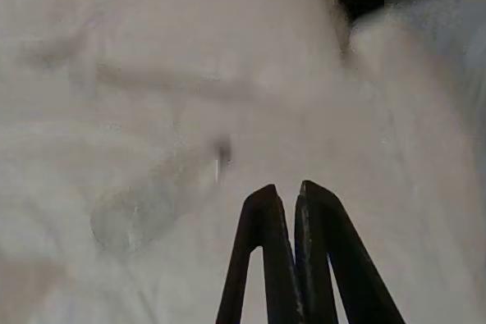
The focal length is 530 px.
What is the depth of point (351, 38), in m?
0.933
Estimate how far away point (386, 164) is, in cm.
73.1
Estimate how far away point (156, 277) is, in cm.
57.2
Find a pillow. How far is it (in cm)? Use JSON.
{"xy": [225, 23], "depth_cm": 82.7}
